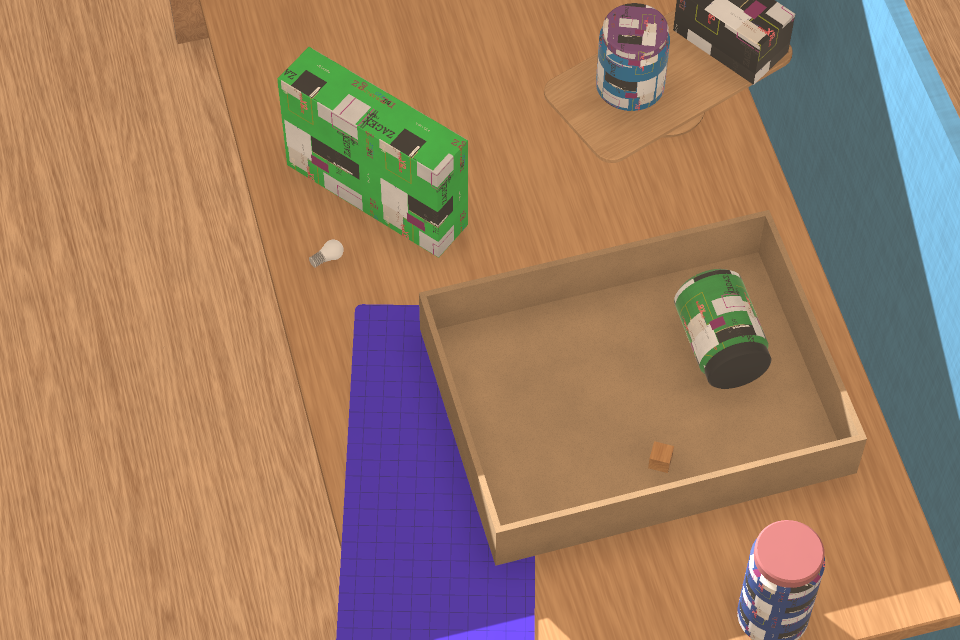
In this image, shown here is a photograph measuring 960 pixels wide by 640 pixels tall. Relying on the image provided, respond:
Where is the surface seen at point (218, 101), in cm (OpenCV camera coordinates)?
(-39.4, -32.9, 346.1)

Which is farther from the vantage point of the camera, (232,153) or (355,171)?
(232,153)

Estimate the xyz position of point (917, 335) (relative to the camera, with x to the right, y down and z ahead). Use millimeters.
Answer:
(476, 17, 2500)

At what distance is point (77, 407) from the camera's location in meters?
3.178

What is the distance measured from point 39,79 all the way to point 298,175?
3.176ft

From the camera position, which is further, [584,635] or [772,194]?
[772,194]

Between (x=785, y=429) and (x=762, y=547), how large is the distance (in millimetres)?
265

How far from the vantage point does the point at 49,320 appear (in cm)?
325.4

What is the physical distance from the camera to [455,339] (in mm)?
2528

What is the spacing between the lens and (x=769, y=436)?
2465mm

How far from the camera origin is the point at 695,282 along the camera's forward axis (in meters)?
2.482

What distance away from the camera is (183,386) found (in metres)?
3.197

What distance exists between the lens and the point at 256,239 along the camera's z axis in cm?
332.8

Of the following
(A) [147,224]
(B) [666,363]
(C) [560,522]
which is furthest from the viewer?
(A) [147,224]

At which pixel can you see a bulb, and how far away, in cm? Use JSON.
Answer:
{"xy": [327, 253], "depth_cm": 257.3}

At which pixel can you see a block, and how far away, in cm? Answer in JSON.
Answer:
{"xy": [661, 457], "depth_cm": 242.6}

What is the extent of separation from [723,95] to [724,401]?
374 millimetres

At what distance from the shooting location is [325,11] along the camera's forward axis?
9.127ft

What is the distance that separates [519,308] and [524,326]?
2.3 centimetres
